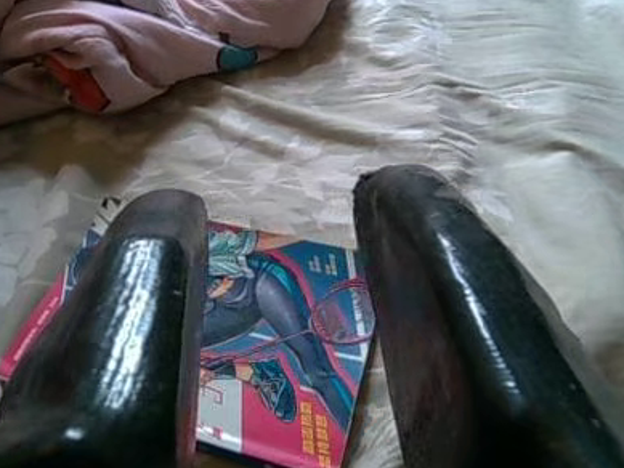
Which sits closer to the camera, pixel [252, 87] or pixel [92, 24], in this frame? Pixel [92, 24].
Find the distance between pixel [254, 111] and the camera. 50.2 centimetres.
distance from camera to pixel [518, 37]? 56.3 centimetres.
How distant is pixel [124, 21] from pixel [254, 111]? 12.0 centimetres.
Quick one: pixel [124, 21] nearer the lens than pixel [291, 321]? Nope.
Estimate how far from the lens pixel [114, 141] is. 47.7 centimetres.
